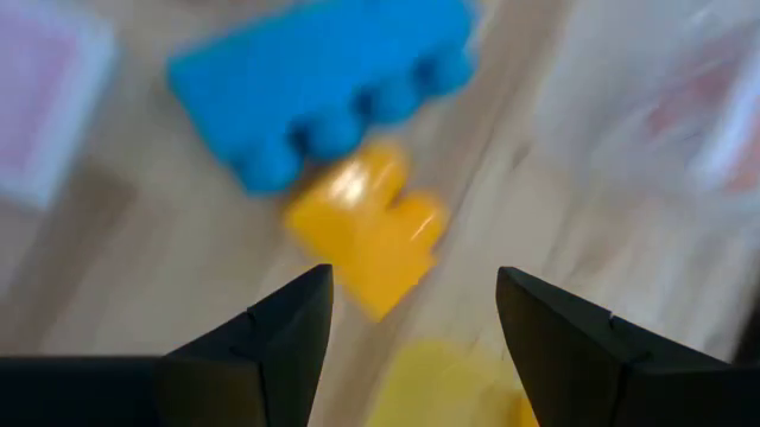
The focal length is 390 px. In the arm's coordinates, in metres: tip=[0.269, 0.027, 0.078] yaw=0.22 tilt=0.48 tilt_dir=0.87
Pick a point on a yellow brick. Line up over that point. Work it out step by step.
Yellow brick: at (369, 233)
Going straight down, the gripper lands at: (350, 249)
Gap right in the picture ~ 0.009 m
Gap up in the picture ~ 0.006 m
Picture right, in the arm's axes = (cos(yaw), sin(yaw)) = (cos(0.22), sin(0.22)) = (0.976, 0.218)
Picture up, in the arm's axes = (-sin(yaw), cos(yaw)) = (-0.218, 0.976)
Move = gap right * picture right + gap up * picture up = 0.009 * (0.976, 0.218) + 0.006 * (-0.218, 0.976) = (0.007, 0.008) m
New position = tip + move = (0.269, 0.027) + (0.007, 0.008) = (0.276, 0.035) m
Distance to move = sqrt(0.007**2 + 0.008**2) = 0.011 m
Lined up to begin with (within 0.02 m)? 0.011 < 0.02, so yes
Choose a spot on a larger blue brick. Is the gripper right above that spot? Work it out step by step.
Larger blue brick: at (318, 74)
Going straight down, the gripper lands at: (350, 249)
Gap right in the picture ~ -0.014 m
Gap up in the picture ~ 0.071 m
Picture right, in the arm's axes = (cos(yaw), sin(yaw)) = (cos(0.22), sin(0.22)) = (0.976, 0.218)
Picture up, in the arm's axes = (-sin(yaw), cos(yaw)) = (-0.218, 0.976)
Move = gap right * picture right + gap up * picture up = -0.014 * (0.976, 0.218) + 0.071 * (-0.218, 0.976) = (-0.029, 0.066) m
New position = tip + move = (0.269, 0.027) + (-0.029, 0.066) = (0.240, 0.093) m
Distance to move = sqrt((-0.029)**2 + 0.066**2) = 0.072 m
Lined up (within 0.02 m)? 0.072 >= 0.02, so no
